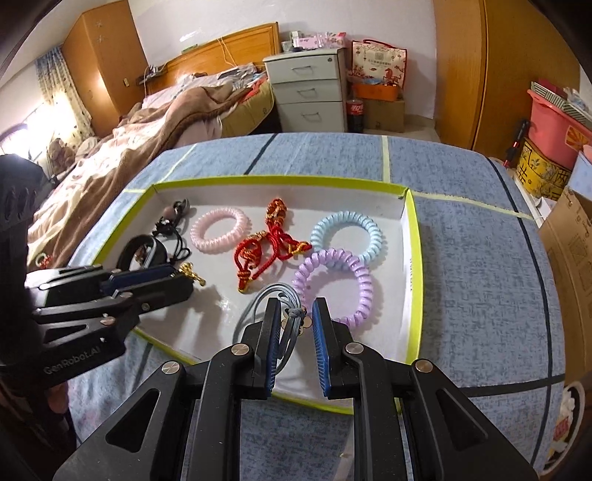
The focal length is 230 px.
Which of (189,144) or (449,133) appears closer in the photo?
(189,144)

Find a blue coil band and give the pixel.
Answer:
[348, 237]

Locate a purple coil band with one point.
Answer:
(333, 281)

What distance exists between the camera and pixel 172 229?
0.201 metres

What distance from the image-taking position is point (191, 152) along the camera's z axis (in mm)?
333

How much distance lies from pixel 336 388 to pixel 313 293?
0.275ft

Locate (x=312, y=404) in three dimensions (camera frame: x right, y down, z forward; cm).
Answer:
(0.8, 7.0, 8.5)

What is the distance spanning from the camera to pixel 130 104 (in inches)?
55.36

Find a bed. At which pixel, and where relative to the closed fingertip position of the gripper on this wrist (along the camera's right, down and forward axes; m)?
(148, 130), offset (-0.756, -0.649, 0.752)

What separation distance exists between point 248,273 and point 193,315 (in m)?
0.053

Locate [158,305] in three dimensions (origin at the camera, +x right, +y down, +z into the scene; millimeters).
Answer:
(-85, 36, 120)

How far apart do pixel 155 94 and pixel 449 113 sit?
2.178 m

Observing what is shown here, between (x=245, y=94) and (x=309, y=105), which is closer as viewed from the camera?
(x=245, y=94)

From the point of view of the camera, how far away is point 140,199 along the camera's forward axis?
21.9 cm

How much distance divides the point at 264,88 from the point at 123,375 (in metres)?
1.348

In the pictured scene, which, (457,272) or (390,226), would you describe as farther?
(390,226)

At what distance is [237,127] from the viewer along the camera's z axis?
91.8 cm

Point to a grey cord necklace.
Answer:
(294, 315)

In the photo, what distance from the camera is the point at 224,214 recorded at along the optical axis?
20.8 centimetres

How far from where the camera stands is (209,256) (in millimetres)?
182

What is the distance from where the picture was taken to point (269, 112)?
110.3 cm
